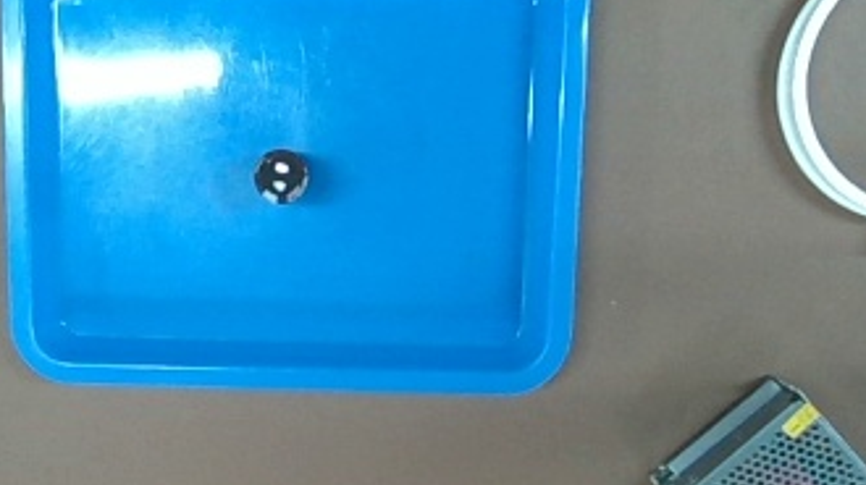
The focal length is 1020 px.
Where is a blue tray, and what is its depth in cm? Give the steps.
Pixel: (502, 326)
Endpoints: (6, 155), (584, 163)
Size in pixels = √((584 - 6)² + (163 - 155)²) = 578 px
True size ≈ 33.8 cm
Distance = focal length · true size / size in pixels = 1020 · 33.8 / 578 = 59.6 cm
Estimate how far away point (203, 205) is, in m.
0.623
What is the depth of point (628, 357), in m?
0.629
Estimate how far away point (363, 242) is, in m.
0.624
